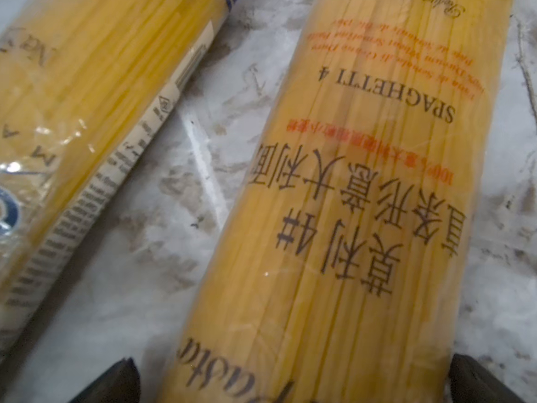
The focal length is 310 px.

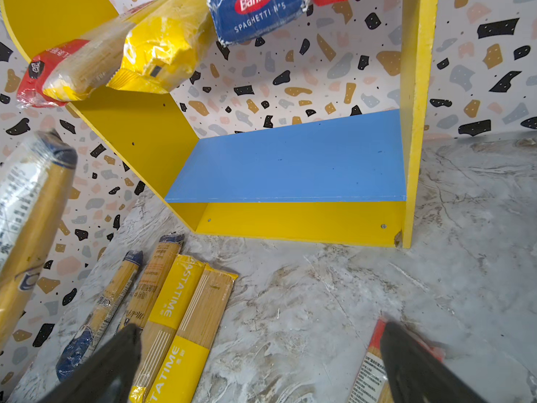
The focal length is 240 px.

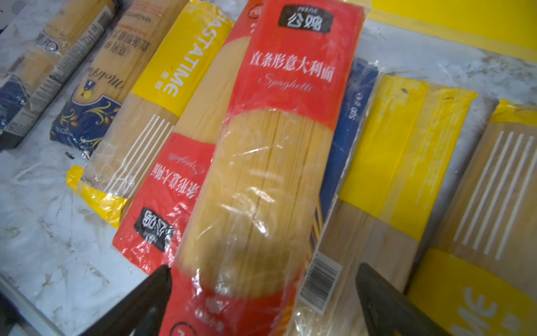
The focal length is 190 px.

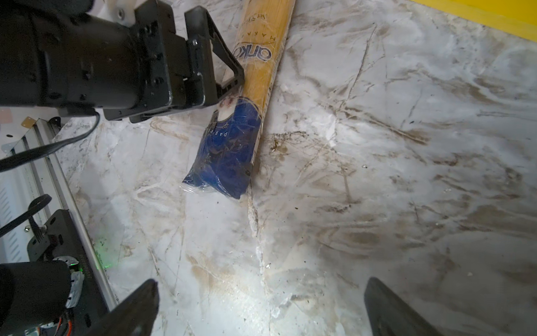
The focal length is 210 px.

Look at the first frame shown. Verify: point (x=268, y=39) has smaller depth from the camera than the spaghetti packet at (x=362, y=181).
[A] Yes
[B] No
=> [B] No
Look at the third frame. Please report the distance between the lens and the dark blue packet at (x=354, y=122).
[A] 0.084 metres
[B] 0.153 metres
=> [B] 0.153 metres
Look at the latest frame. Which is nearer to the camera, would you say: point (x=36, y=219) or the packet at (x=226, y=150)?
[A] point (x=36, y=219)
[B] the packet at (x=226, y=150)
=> [B] the packet at (x=226, y=150)
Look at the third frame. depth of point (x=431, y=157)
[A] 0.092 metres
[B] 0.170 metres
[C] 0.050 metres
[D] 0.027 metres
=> [B] 0.170 metres
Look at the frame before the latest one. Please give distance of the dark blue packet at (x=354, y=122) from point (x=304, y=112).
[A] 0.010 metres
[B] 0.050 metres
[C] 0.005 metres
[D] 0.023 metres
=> [B] 0.050 metres
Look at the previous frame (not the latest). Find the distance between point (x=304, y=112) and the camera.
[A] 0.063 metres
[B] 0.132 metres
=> [B] 0.132 metres
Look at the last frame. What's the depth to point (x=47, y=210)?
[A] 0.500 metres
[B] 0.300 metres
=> [B] 0.300 metres
